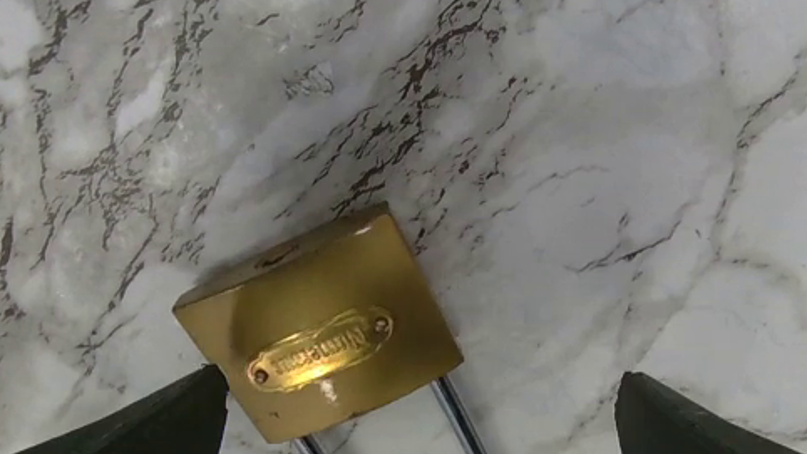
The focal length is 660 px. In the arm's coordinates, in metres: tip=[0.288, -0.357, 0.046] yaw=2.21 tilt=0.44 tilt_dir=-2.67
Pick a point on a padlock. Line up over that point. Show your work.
Padlock: pixel (327, 329)
Spot straight below the gripper: (418, 358)
Error right in the image: about -0.021 m
Error up in the image: about 0.011 m
Image right, in the arm's axes = (cos(yaw), sin(yaw)) = (cos(2.21), sin(2.21)) = (-0.597, 0.803)
Image up, in the arm's axes = (-sin(yaw), cos(yaw)) = (-0.803, -0.597)
Move = error right * image right + error up * image up = -0.021 * (-0.597, 0.803) + 0.011 * (-0.803, -0.597) = (0.004, -0.023) m
Target = tip + move = (0.288, -0.357) + (0.004, -0.023) = (0.292, -0.380) m
Length of the move = sqrt(0.004^2 + (-0.023)^2) = 0.023 m
Already lined up (within 0.02 m)? 0.023 >= 0.02, so no
